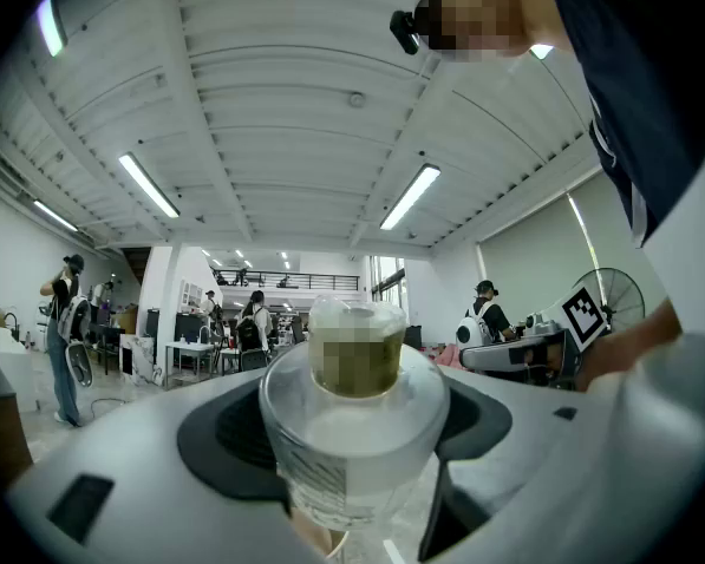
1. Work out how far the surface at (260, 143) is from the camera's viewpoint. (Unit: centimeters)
Approximately 141.3 cm.
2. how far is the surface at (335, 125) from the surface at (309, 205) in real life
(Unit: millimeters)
About 1309 mm, straight-line.
